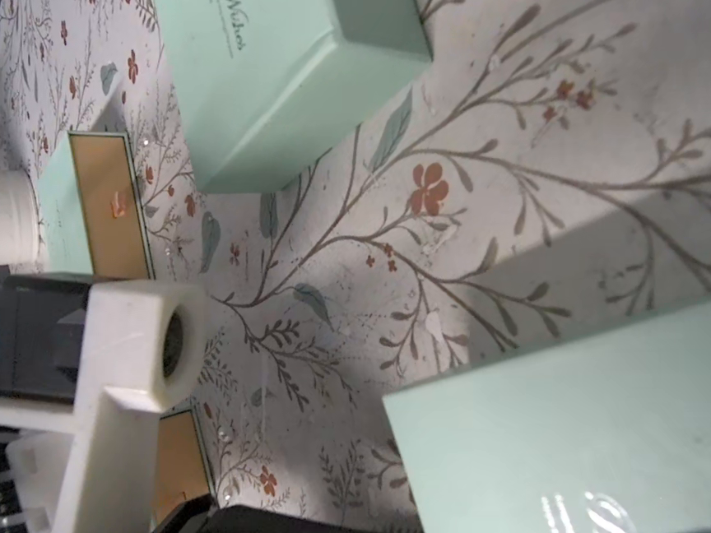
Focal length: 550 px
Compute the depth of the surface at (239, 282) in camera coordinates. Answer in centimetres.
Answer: Around 26.5 cm.
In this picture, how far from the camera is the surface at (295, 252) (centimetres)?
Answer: 22.7 cm from the camera.
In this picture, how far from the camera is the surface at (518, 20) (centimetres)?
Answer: It's 14.1 cm away.
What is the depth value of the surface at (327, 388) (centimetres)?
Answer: 22.0 cm from the camera.
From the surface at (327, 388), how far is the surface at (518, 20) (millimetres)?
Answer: 141 mm
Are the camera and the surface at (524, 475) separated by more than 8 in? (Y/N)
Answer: N
